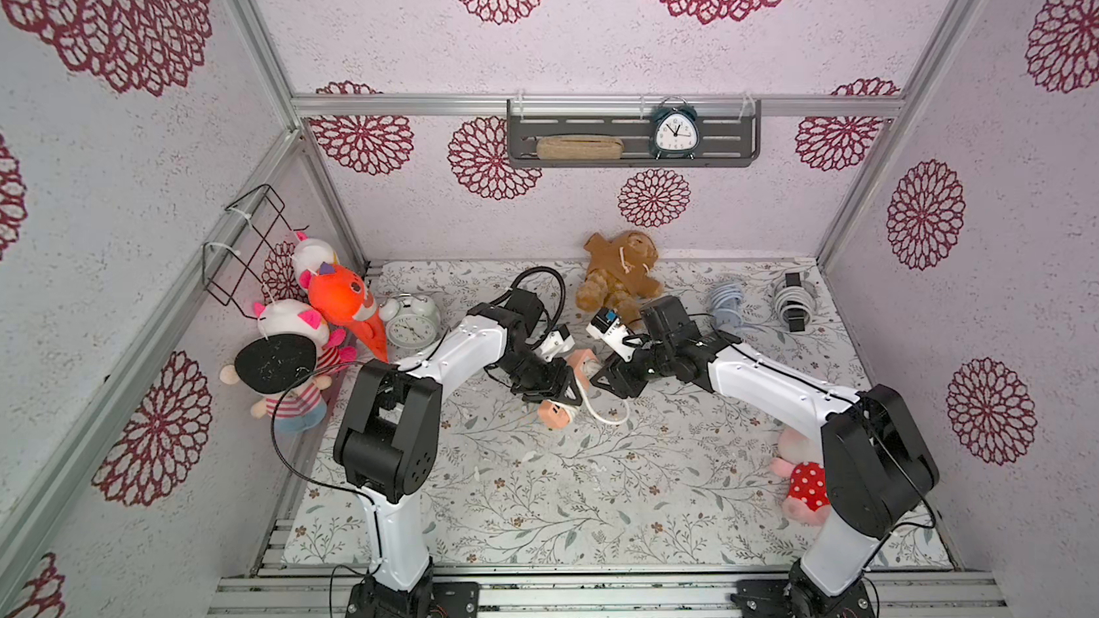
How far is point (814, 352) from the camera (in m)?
1.068
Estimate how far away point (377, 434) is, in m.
0.531
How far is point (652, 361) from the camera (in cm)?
77.1
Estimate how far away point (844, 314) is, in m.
1.201
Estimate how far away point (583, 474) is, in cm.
89.6
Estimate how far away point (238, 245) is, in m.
0.773
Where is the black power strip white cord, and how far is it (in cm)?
(795, 303), 106.0 cm
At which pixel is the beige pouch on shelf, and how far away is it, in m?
(548, 147), 0.902 m
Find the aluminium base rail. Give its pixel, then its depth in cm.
(295, 608), 77.2 cm
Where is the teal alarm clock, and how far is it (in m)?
(674, 132), 0.915 m
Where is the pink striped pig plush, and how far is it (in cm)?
(303, 319), 85.4 cm
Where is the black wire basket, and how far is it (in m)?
(237, 266), 0.769 m
